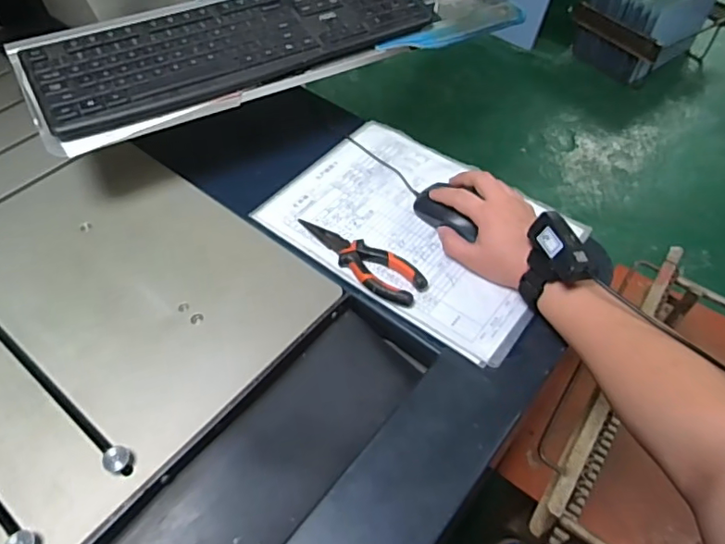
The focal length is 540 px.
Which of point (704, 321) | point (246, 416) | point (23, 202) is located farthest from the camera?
point (704, 321)

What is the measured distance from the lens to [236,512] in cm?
44.1

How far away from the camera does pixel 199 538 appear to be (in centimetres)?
42.7

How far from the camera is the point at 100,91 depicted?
1.769 feet

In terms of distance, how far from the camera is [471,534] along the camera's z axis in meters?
1.109

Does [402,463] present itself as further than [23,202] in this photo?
No

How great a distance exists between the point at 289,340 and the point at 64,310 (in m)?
0.218

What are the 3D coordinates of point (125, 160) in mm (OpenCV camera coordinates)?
(-281, -132, 641)

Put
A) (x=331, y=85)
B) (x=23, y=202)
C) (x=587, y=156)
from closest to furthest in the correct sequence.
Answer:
1. (x=23, y=202)
2. (x=587, y=156)
3. (x=331, y=85)

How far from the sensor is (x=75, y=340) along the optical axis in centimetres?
49.6

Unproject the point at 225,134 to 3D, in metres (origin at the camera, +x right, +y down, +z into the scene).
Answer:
(-0.170, -0.171, 0.671)

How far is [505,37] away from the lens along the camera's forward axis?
8.348 ft

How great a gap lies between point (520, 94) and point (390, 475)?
205.8 centimetres

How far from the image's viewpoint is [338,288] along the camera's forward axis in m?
0.532

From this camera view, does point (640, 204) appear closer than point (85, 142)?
No

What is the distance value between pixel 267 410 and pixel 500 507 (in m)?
0.795

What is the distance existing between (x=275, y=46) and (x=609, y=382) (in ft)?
1.580

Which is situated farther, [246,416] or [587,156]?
[587,156]

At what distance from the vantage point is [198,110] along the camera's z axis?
1.827 feet

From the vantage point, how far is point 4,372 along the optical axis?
47.5cm

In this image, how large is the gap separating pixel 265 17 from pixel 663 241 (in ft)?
4.951

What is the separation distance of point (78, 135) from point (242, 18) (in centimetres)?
23.2

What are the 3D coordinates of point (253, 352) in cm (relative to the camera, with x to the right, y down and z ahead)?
(-9.9, 7.4, 49.1)
